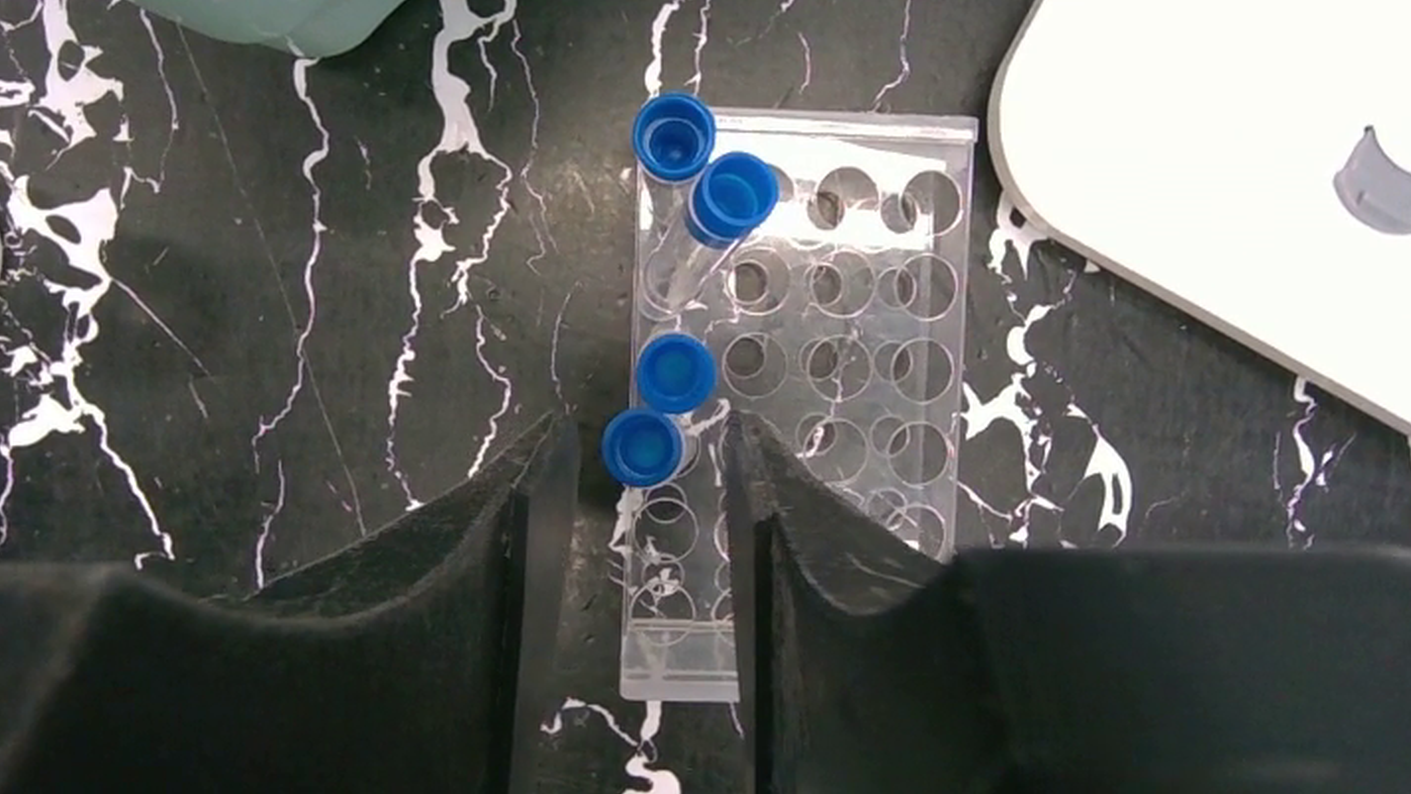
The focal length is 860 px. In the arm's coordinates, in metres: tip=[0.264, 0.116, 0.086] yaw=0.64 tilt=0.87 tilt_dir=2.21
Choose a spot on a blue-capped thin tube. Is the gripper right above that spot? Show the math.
Blue-capped thin tube: at (733, 198)
Going straight down, the gripper lands at: (655, 399)
Error right in the image ≈ 0.015 m
Error up in the image ≈ 0.039 m
Image right, in the arm's axes = (cos(yaw), sin(yaw)) = (cos(0.64), sin(0.64)) = (0.802, 0.597)
Image up, in the arm's axes = (-sin(yaw), cos(yaw)) = (-0.597, 0.802)
Move = error right · image right + error up · image up = 0.015 · (0.802, 0.597) + 0.039 · (-0.597, 0.802) = (-0.011, 0.040) m
Goal = tip + move = (0.264, 0.116) + (-0.011, 0.040) = (0.253, 0.156) m
Distance to move = √((-0.011)² + 0.040²) = 0.041 m
Lined up (within 0.02 m)? 0.041 ≥ 0.02, so no
